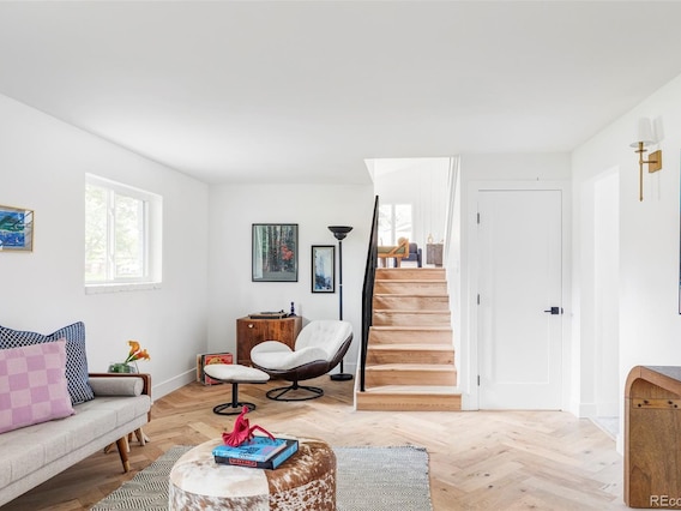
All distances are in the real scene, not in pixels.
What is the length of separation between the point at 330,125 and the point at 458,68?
4.51 ft

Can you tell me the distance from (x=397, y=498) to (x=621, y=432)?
70.6 inches

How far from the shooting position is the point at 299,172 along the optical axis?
621 centimetres

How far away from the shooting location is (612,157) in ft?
13.7

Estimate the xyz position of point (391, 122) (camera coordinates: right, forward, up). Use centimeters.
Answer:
(37, 410, 97)

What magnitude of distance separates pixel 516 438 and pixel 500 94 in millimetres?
2561

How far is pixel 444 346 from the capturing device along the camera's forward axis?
5845 mm

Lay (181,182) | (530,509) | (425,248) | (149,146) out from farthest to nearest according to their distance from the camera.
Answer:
(425,248) → (181,182) → (149,146) → (530,509)

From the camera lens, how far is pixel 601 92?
11.2 feet

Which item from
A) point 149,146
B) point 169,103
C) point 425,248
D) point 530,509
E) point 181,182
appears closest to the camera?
point 530,509

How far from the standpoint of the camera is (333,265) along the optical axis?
23.0ft

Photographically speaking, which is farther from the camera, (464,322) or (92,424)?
(464,322)

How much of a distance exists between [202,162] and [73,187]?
1.56 metres

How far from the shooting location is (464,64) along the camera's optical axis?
2931 mm

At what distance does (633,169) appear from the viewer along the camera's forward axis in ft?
12.3

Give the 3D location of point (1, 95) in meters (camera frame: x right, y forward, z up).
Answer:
(-2.07, 3.45, 0.98)

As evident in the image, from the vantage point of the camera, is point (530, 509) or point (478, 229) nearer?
point (530, 509)

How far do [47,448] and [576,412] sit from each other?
4153 mm

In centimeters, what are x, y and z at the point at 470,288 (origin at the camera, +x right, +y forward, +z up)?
(120, 520, -30)

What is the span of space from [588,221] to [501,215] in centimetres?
74

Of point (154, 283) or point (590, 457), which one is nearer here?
point (590, 457)

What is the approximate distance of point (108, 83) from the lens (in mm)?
3229

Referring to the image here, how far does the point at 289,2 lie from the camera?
2277 mm
